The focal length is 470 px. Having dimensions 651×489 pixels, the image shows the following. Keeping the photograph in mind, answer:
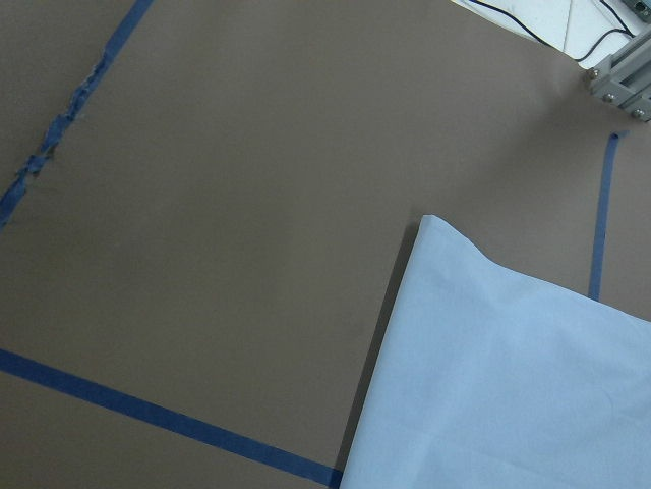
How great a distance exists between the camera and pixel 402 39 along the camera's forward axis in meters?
0.396

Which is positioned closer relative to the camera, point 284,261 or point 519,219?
point 284,261

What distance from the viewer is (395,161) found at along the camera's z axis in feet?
1.171

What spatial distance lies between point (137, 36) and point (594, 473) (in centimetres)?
43.5

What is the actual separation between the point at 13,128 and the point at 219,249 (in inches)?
5.69

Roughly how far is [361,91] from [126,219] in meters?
0.199

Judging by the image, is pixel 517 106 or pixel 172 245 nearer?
pixel 172 245

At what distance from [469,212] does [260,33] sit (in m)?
0.209

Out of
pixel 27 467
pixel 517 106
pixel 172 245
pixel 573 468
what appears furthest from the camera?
pixel 517 106

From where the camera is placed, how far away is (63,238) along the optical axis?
0.910 feet

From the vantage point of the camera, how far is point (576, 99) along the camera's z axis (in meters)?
0.428

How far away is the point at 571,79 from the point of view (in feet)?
1.425

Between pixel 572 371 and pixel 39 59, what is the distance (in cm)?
42.3

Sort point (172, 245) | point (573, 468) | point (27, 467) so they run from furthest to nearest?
point (573, 468)
point (172, 245)
point (27, 467)

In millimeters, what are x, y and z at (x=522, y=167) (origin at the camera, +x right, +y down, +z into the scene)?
(161, -65, 388)

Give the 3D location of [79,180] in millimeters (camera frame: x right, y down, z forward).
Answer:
(-151, -41, 290)

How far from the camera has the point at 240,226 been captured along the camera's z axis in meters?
0.308

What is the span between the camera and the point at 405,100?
37.7 centimetres

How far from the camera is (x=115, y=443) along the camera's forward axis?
0.827ft

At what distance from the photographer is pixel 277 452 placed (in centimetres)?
27.2

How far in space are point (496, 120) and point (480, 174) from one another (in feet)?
0.187

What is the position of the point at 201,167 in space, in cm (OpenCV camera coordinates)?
(-8.2, -5.3, 31.4)

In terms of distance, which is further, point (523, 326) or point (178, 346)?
point (523, 326)
